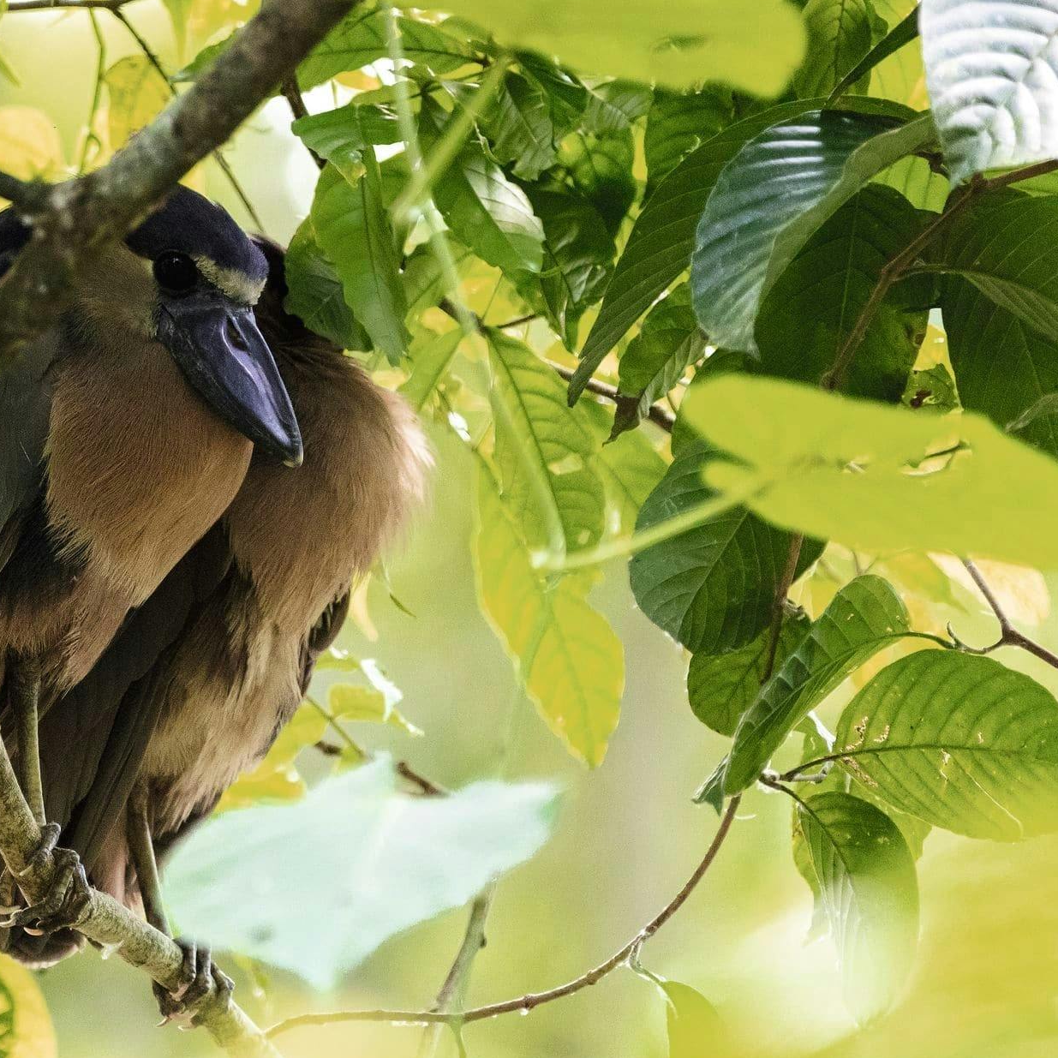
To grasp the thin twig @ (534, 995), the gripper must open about 0.5 centimeters.
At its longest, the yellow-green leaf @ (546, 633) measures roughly 14.7 centimeters.
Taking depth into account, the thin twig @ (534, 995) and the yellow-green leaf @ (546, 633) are 20.9 centimeters apart.
